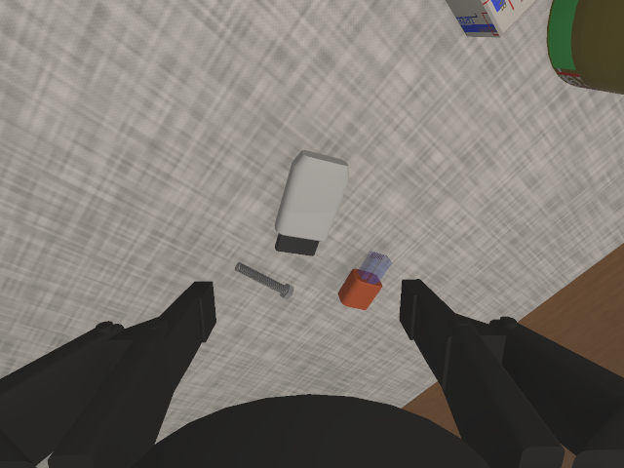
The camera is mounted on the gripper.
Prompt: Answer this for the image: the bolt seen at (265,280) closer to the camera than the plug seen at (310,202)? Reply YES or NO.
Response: NO

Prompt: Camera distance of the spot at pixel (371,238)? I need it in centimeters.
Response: Its depth is about 17.0 cm.

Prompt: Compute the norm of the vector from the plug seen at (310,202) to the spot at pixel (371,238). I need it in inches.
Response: I get 1.9 in.

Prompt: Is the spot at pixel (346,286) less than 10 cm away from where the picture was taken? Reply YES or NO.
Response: NO

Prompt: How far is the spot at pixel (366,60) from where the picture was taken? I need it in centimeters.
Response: Estimated at 12.3 cm.

